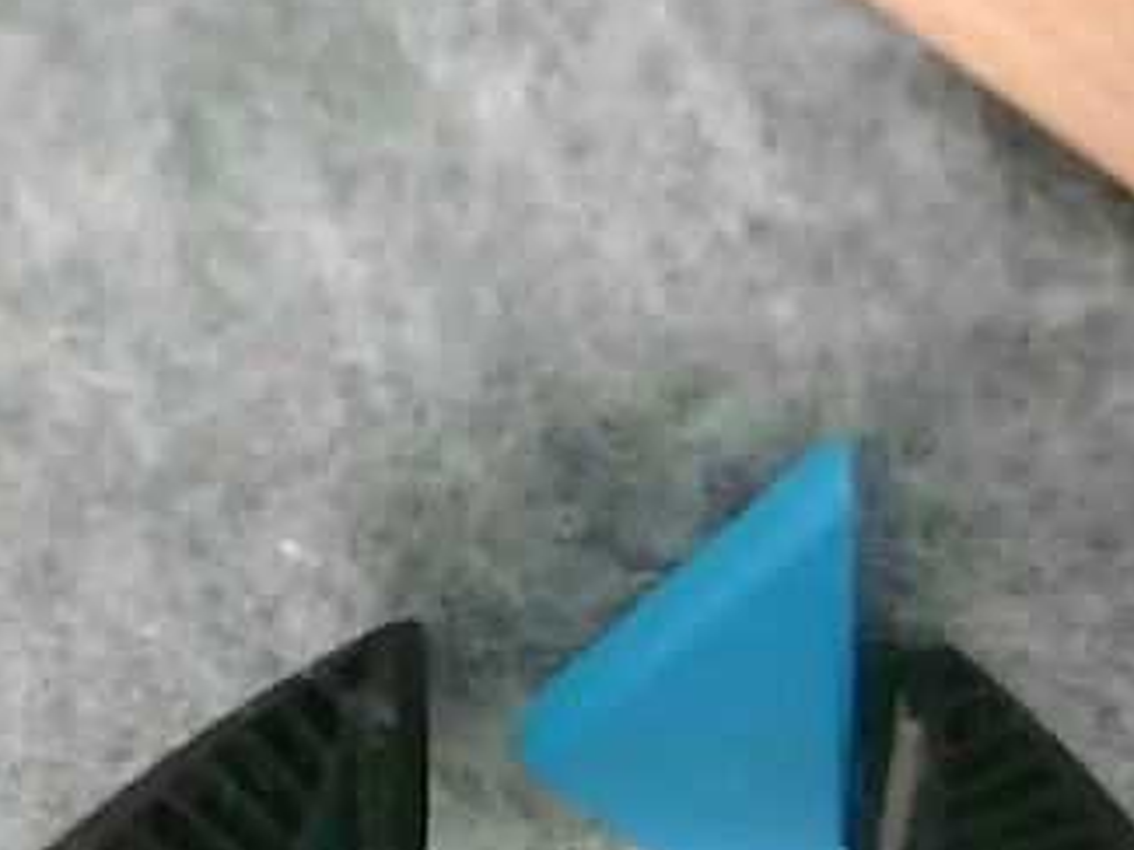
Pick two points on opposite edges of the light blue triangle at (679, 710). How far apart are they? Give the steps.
True size ~ 2.5 cm
Edges: (523, 710), (855, 710)
Apparent size = 855 - 523 = 332 px
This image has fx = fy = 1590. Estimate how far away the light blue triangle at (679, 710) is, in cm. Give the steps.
Depth = focal length * true size / apparent size = 1590 * 2.5 / 332 = 12.0 cm
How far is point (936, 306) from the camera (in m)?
0.11
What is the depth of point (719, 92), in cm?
10.4
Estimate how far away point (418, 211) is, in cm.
10.8
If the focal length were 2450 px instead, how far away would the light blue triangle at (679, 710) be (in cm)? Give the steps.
Depth = focal length * true size / apparent size = 2450 * 2.5 / 332 = 18.4 cm
